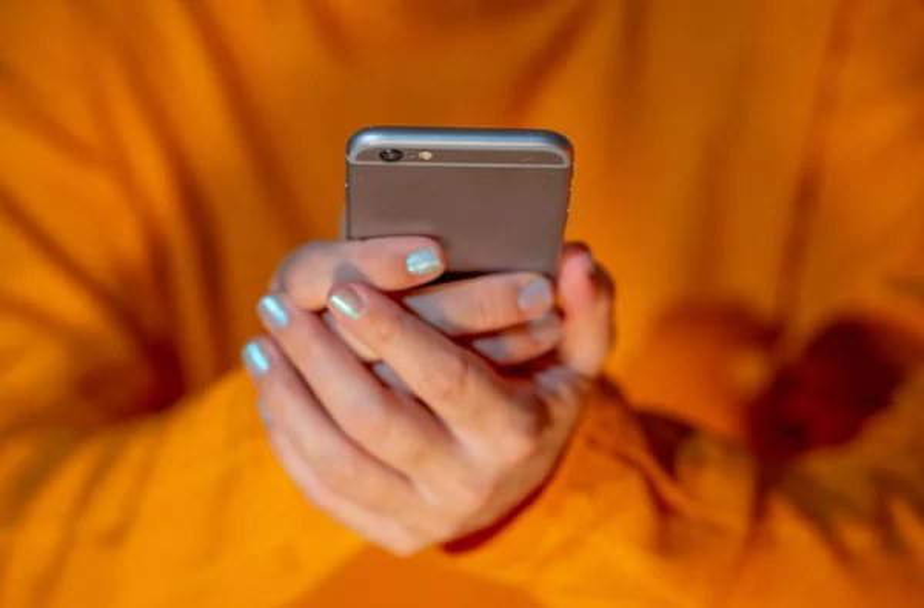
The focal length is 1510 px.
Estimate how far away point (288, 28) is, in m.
0.534
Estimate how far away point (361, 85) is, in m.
0.549
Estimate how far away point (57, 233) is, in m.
0.529
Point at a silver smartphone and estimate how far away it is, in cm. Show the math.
Pixel: (464, 194)
Opposite edges: (347, 176), (567, 210)
Span in pixels = √((567 − 347)² + (210 − 176)²) = 223 px
Real span ≈ 6.8 cm
Distance = focal length × real span ÷ span in pixels = 1510 × 6.8 ÷ 223 = 46.0 cm
